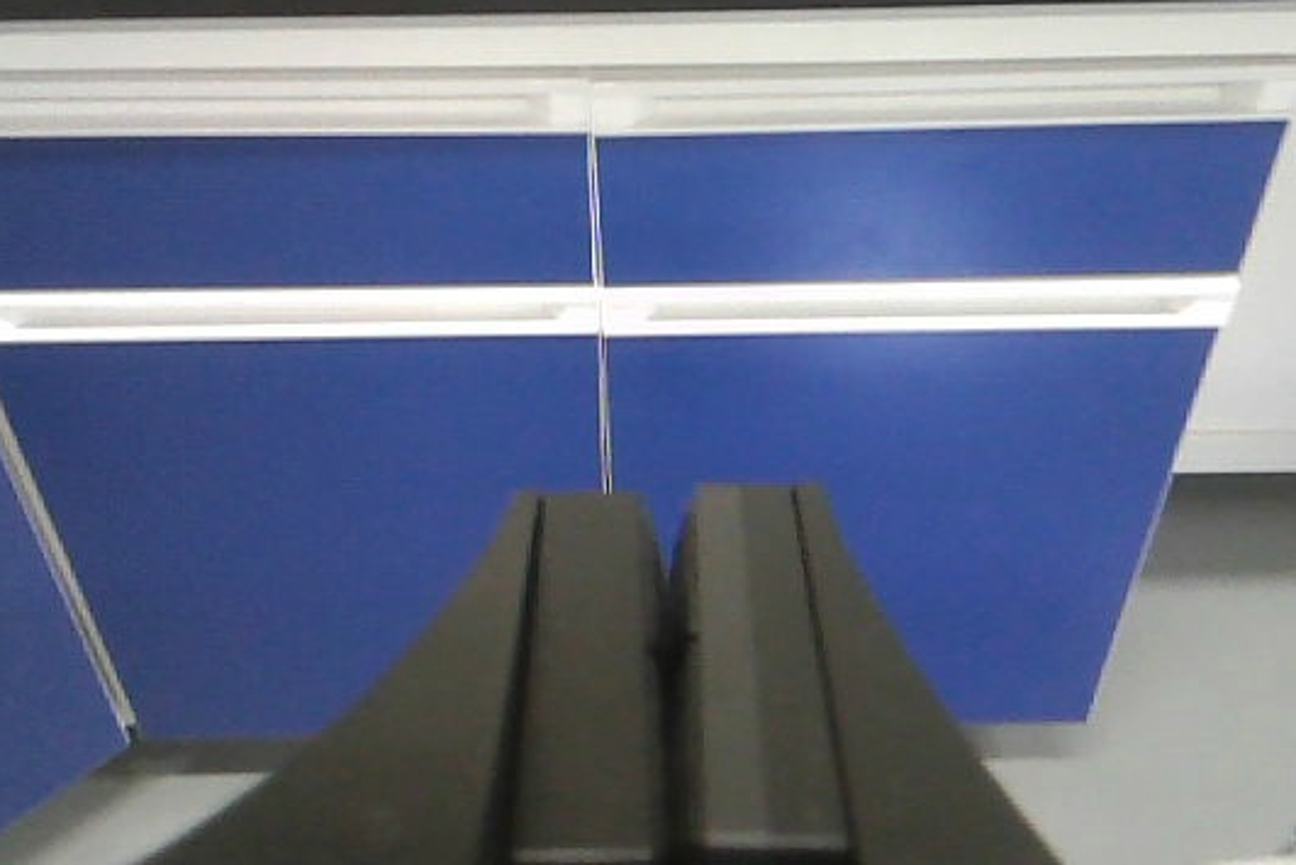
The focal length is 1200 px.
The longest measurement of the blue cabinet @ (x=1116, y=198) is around 38 cm.
